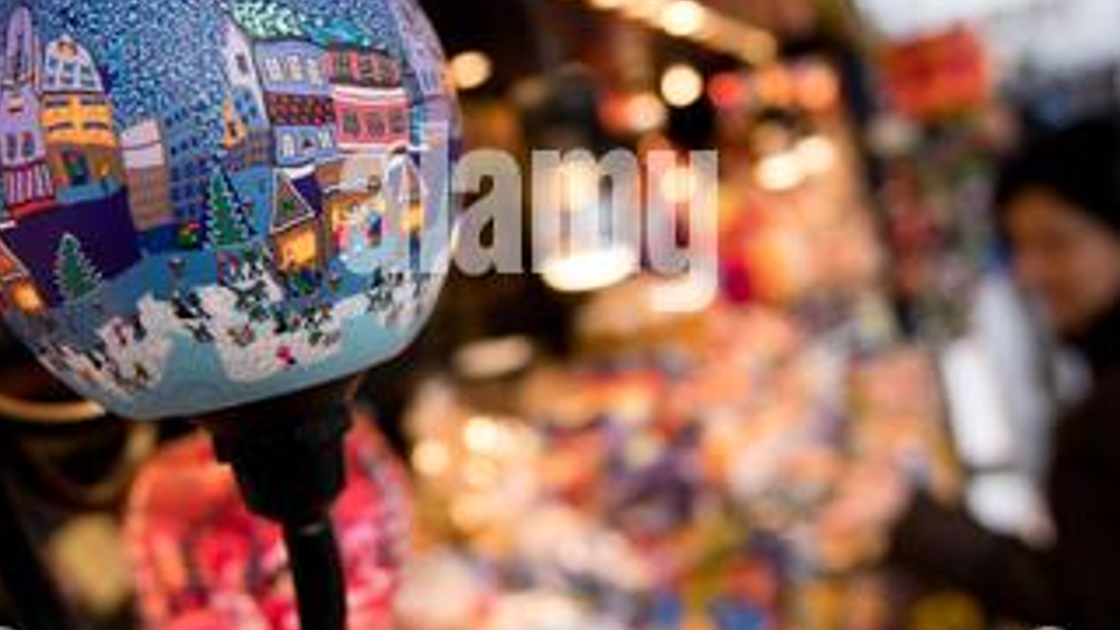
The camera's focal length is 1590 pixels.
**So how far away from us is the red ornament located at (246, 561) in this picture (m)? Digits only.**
0.616

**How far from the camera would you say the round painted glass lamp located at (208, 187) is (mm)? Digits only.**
409

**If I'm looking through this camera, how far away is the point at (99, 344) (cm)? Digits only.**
43.3

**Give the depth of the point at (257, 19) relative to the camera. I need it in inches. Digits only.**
16.2

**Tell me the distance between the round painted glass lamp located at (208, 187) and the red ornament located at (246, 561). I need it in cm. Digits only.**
24.9

